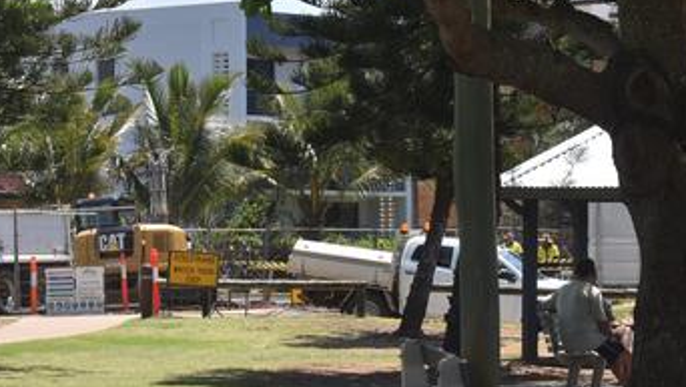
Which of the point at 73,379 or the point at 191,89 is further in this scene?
the point at 191,89

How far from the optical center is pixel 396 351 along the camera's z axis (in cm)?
2570

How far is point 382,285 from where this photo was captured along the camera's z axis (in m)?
35.1

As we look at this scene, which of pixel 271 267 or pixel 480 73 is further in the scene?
pixel 271 267

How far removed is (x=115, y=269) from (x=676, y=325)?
27.4 meters

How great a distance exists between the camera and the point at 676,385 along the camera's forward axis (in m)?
10.3

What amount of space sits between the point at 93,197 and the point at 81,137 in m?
2.71

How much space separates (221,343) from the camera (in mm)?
26428

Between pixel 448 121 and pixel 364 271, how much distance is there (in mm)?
10050

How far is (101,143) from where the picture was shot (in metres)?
48.9

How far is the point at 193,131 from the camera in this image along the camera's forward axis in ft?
159

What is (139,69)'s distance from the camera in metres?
27.8

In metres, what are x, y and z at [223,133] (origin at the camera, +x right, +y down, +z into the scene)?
(-3.44, -1.73, 49.89)

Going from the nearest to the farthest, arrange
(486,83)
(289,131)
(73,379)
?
1. (486,83)
2. (73,379)
3. (289,131)

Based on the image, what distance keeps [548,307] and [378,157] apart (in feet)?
24.0

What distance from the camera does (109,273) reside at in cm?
3688

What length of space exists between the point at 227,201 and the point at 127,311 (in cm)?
1549

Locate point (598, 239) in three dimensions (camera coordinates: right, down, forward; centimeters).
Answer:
(568, 102, 3899)

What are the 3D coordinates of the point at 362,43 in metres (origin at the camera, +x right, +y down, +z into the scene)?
(0.29, -2.26, 26.12)

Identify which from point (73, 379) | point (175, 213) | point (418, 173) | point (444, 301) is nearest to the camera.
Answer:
point (73, 379)

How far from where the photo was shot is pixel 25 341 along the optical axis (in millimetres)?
26511

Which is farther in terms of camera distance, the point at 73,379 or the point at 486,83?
the point at 73,379

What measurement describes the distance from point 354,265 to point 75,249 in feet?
24.2
